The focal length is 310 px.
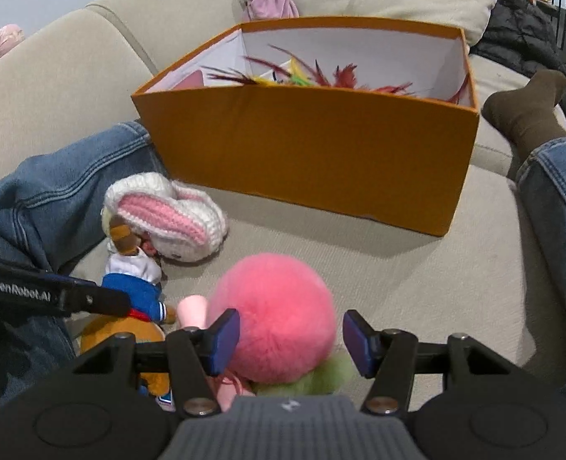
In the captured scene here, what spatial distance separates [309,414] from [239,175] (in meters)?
0.252

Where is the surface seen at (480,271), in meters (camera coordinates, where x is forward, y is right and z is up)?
(0.213, 0.158, -0.032)

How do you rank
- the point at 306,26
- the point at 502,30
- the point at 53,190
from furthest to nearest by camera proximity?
the point at 502,30
the point at 306,26
the point at 53,190

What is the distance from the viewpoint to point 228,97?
0.712 feet

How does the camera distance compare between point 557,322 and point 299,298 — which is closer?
point 299,298

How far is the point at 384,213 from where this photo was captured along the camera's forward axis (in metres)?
0.244

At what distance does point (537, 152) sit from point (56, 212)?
484mm

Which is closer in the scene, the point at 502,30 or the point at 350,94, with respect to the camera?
the point at 350,94

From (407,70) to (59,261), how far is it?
45.8 centimetres

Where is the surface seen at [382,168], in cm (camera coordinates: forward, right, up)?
(20.9, 7.0, 4.3)

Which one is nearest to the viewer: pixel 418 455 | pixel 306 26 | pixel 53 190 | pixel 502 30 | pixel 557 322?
pixel 418 455

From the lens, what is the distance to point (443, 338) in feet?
0.608

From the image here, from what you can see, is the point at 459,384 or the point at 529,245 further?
the point at 529,245

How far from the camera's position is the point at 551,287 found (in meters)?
0.189

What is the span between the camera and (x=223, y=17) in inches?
20.72

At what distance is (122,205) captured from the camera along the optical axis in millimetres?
216

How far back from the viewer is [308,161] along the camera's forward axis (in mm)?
236

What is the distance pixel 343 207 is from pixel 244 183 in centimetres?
9.6

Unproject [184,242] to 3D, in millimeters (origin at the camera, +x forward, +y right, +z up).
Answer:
(235, -77, -10)

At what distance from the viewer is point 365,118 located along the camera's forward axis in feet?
0.601

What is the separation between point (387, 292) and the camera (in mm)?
217

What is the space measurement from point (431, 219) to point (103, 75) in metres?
0.486

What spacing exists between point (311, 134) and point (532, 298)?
22.0 cm
